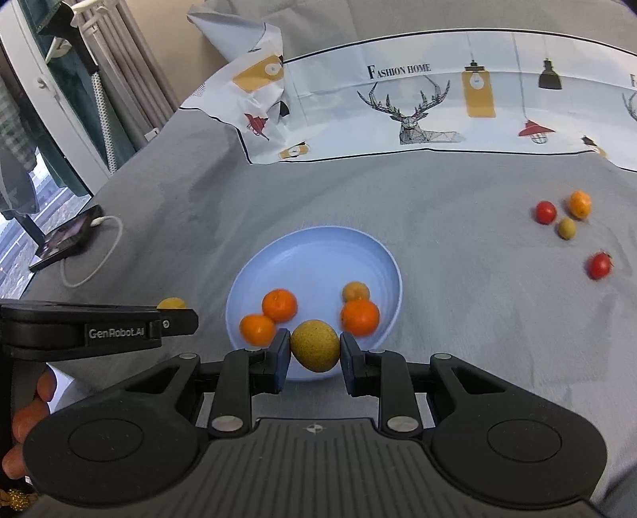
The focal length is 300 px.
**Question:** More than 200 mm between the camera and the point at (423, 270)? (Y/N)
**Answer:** Y

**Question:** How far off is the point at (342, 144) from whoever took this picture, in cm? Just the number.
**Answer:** 54.0

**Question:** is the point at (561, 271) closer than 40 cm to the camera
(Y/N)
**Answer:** Y

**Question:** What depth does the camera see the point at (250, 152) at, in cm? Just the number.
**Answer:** 54.4

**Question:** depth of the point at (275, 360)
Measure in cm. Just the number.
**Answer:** 10.1

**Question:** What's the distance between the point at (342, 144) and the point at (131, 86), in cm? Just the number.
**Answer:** 74.2

